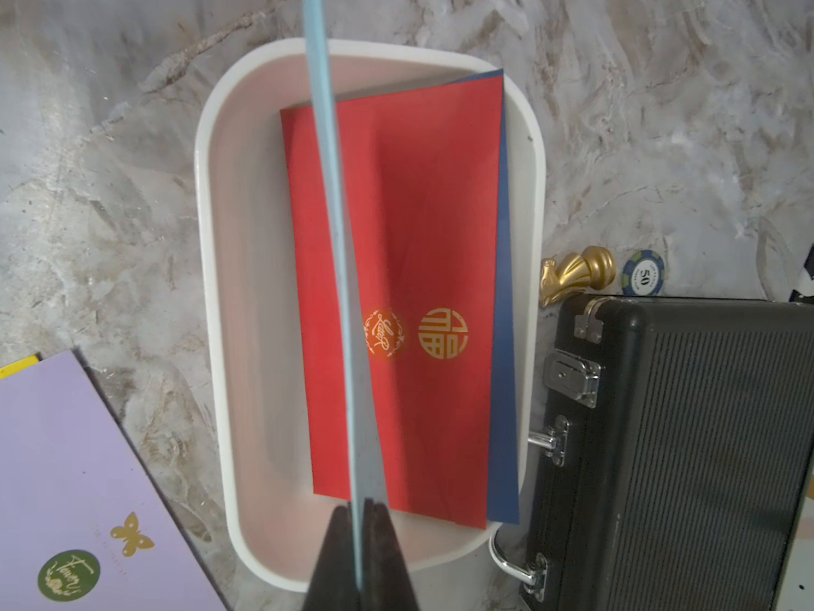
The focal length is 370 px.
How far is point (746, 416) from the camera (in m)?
0.254
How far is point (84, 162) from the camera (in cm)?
19.2
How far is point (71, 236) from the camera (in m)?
0.196
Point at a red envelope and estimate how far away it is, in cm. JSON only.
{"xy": [421, 137], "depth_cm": 16.6}
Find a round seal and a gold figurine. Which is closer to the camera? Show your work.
Round seal: at (69, 575), depth ≈ 22.3 cm
Gold figurine: at (585, 270), depth ≈ 25.5 cm
Compare the depths: 22.3 < 25.5
Answer: round seal
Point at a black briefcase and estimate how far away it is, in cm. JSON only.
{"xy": [676, 434], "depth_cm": 24.0}
